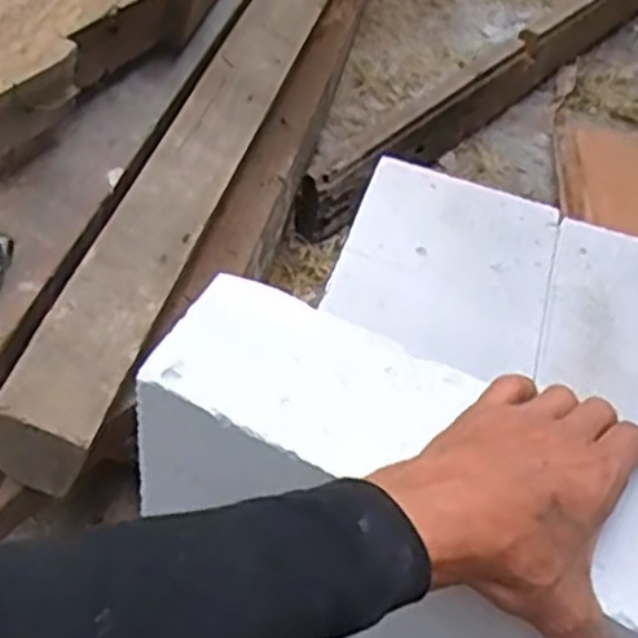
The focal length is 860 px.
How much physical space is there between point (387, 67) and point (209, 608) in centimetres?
122.4

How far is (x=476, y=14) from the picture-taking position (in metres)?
1.519

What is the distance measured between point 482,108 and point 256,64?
0.541 metres

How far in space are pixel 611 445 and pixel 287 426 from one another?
16.0 cm

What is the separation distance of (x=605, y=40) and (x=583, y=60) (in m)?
0.078

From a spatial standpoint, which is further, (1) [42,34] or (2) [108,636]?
(1) [42,34]

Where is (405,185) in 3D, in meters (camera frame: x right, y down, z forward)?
(0.087, -0.134, 0.862)

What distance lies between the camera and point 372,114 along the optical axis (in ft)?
4.409

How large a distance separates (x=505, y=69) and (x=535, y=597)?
103.2 centimetres

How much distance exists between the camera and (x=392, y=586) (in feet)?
1.152

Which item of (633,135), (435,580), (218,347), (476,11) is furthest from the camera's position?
(476,11)

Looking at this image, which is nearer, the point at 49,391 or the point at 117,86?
the point at 49,391

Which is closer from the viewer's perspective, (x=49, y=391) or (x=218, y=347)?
(x=218, y=347)

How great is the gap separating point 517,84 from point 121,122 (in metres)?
0.772

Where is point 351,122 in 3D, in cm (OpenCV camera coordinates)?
(5.0, -30.7, 133.3)

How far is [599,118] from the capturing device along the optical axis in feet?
4.487

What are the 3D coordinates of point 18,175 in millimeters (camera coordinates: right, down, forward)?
(-248, -118, 695)

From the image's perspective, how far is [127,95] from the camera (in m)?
0.779

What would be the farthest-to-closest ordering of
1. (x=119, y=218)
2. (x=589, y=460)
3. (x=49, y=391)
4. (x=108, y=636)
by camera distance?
1. (x=119, y=218)
2. (x=49, y=391)
3. (x=589, y=460)
4. (x=108, y=636)

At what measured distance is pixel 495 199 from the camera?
857 millimetres

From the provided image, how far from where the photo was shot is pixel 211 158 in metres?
0.769

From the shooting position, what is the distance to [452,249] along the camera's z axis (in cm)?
81.9

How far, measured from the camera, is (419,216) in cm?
83.8
